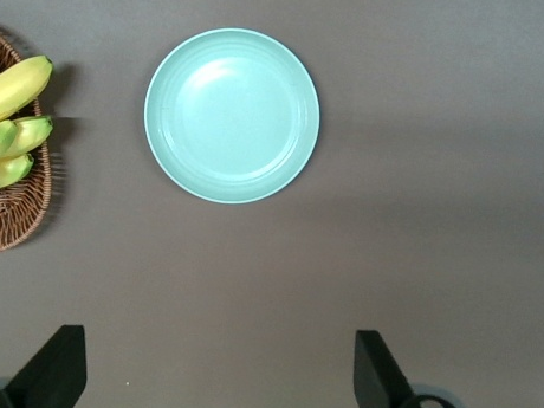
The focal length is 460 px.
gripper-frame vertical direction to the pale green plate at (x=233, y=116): up
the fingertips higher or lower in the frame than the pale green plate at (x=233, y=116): lower
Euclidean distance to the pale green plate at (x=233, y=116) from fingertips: 40 centimetres
